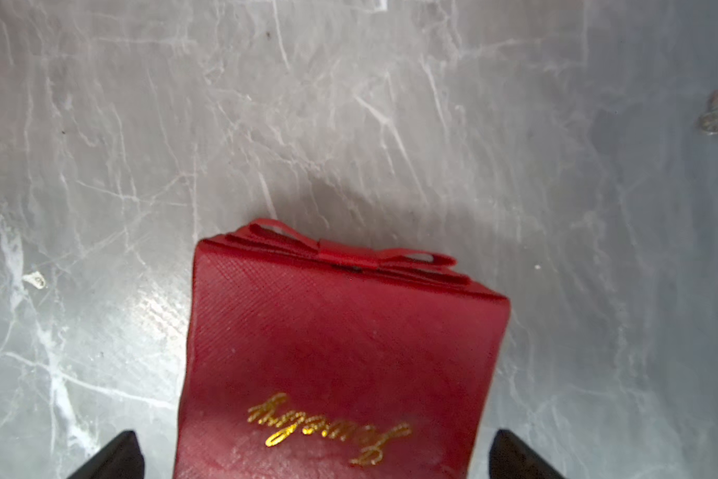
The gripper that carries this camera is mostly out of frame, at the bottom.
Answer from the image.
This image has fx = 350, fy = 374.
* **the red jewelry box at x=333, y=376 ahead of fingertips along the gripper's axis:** 8 millimetres
